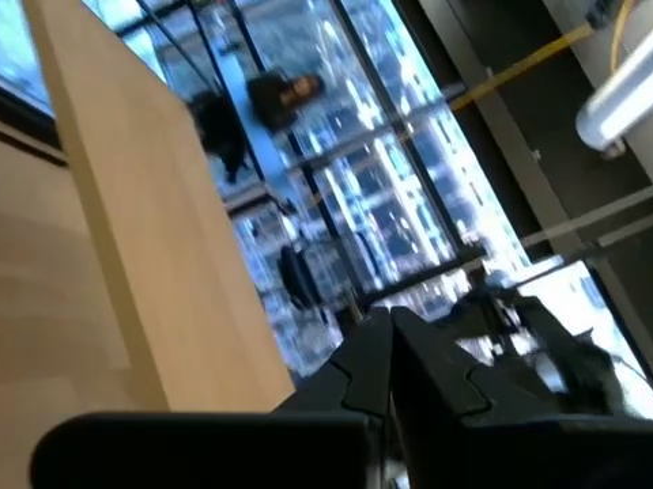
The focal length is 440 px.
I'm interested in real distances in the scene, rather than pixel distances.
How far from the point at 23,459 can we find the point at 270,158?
7.330 feet

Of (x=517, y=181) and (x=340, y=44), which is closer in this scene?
(x=517, y=181)

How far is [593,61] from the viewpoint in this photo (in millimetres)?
2959

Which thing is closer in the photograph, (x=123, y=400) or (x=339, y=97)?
(x=123, y=400)

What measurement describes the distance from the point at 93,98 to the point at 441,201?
3221 mm

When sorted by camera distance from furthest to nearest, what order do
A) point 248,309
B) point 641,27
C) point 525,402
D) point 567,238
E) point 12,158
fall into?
point 567,238, point 641,27, point 12,158, point 248,309, point 525,402

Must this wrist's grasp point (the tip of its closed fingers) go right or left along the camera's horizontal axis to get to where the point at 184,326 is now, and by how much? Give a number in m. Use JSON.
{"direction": "left", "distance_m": 0.094}

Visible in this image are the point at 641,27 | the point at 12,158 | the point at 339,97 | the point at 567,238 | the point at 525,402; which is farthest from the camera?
the point at 339,97

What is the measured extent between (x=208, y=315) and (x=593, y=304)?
11.423ft

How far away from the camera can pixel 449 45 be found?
3.28m

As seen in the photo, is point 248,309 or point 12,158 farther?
point 12,158

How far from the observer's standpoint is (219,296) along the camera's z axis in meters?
0.32

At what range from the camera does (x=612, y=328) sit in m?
3.06

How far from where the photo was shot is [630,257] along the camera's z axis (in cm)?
293.7

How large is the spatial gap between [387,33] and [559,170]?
1695 millimetres

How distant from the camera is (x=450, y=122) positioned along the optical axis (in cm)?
332.0

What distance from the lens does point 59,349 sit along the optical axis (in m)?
0.36

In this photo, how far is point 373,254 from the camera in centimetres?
342.2

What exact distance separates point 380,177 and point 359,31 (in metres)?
1.19

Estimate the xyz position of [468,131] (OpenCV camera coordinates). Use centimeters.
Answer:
(107.6, -85.6, 328.5)

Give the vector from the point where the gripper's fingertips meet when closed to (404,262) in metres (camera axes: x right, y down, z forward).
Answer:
(0.588, 0.122, 3.254)

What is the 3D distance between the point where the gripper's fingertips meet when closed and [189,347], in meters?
0.17

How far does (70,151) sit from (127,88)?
0.367 feet

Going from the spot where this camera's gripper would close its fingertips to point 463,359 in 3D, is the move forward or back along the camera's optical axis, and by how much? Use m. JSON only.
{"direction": "back", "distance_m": 0.033}

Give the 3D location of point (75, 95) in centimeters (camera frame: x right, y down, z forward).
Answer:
(-13.7, -8.1, 24.6)

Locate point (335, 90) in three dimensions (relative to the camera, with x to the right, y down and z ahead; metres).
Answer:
(0.075, -1.235, 3.537)

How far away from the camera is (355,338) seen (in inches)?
3.29
